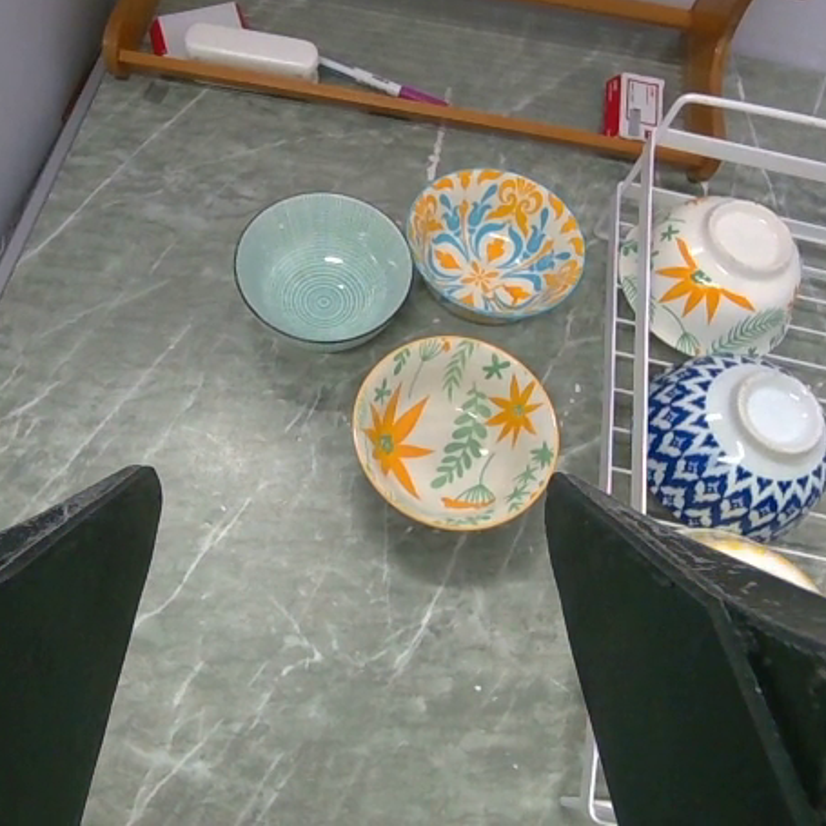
In the picture, is the white bowl at (727, 262) further left or further right than the floral bowl at (456, 431)?
Options: left | right
-> right
camera frame: the location of the teal bowl at (324, 262) relative to the blue-and-white bowl at (743, 449), as left/right, up/down, forward/back distances?
Options: right: 226 millimetres / down: 118 millimetres / forward: 106 millimetres | left: 226 millimetres / up: 118 millimetres / forward: 106 millimetres | left: 226 millimetres / down: 118 millimetres / forward: 106 millimetres | right: 226 millimetres / up: 118 millimetres / forward: 106 millimetres
-> left: 226 millimetres / up: 118 millimetres / forward: 106 millimetres
The direction from the white bowl at (727, 262) to the blue-and-white bowl at (743, 449) in the image: down or up?
Options: up | down
-> down
The floral bowl at (456, 431) is the goal: which vertical direction on screen gets the teal bowl at (324, 262) there?
Options: down | up
-> down
Would the teal bowl at (324, 262) be too wide for fingers opened to 240 millimetres?
Options: No | Yes
-> No
